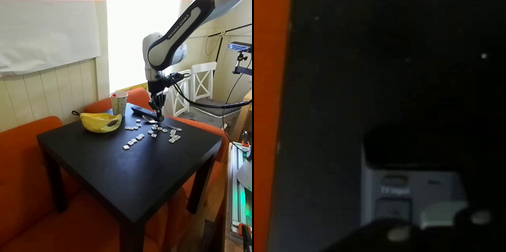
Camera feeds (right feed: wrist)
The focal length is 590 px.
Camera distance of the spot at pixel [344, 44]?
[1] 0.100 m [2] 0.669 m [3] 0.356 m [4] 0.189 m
4
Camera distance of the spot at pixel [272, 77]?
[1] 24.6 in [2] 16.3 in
1
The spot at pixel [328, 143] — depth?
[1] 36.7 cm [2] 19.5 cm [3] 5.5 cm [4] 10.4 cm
2
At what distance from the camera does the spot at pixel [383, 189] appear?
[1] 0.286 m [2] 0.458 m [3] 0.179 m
3
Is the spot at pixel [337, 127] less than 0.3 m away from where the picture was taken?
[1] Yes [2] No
1
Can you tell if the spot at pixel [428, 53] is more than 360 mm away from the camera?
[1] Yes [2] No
2
